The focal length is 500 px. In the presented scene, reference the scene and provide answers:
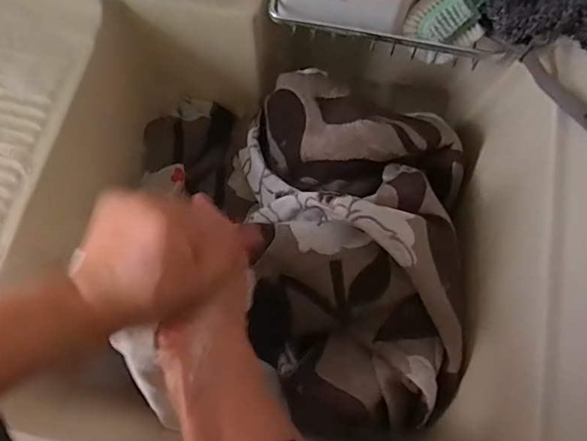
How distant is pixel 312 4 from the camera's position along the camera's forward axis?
0.47 metres

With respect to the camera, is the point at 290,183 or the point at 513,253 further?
the point at 290,183

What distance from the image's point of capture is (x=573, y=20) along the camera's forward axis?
17.11 inches

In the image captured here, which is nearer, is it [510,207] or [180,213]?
[180,213]

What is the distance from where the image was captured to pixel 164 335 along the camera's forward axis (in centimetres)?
32.8

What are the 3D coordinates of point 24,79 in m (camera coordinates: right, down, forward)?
(-0.260, -0.136, 0.464)

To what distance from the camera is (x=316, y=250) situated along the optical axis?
1.572 ft

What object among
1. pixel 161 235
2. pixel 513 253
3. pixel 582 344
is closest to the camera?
pixel 161 235

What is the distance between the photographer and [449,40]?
1.556 feet

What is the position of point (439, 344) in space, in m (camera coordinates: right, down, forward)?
(0.136, 0.117, 0.473)

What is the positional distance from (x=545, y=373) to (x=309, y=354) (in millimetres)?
211

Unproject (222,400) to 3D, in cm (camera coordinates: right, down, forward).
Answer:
(-4.5, 11.3, 30.7)

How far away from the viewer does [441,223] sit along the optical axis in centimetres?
50.5

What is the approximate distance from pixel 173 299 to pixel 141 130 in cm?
37.5

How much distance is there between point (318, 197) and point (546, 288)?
0.21m

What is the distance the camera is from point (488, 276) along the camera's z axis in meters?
0.47

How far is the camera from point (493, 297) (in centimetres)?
45.6

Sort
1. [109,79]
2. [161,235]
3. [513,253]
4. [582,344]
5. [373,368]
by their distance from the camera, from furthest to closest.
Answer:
[109,79], [373,368], [513,253], [582,344], [161,235]

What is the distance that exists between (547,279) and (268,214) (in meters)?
0.27

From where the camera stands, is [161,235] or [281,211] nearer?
[161,235]

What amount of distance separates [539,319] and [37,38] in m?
0.52

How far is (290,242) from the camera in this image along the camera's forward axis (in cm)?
48.3

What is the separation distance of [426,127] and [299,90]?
0.14 m
